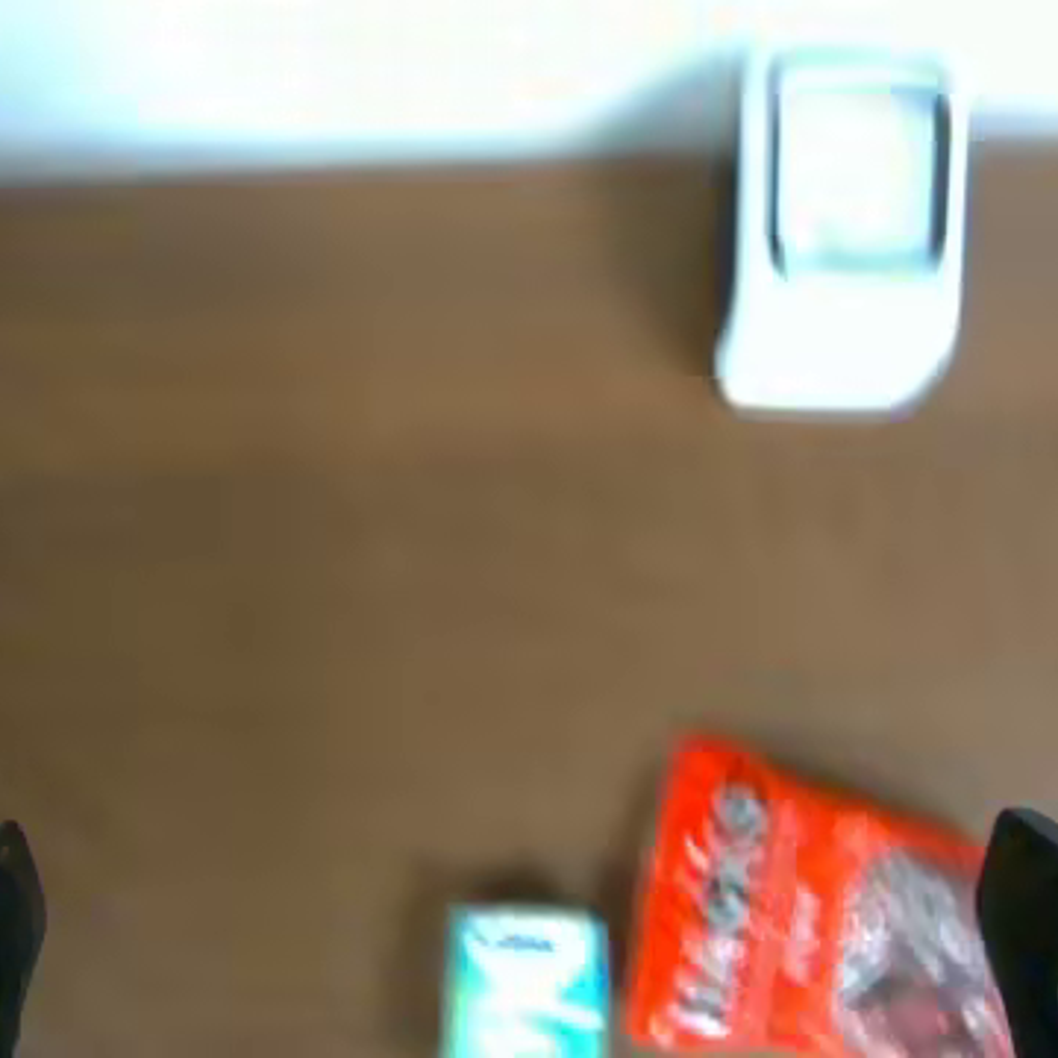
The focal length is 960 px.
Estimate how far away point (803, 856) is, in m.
0.358
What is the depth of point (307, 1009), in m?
0.366
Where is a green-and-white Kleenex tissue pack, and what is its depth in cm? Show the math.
Position in the image: (524, 997)
Endpoints: (448, 981), (606, 981)
Size in the image = 606 − 448 = 158 px
True size ≈ 5.8 cm
Depth = focal length × true size / size in the image = 960 × 5.8 / 158 = 35.2 cm
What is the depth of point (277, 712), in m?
0.394
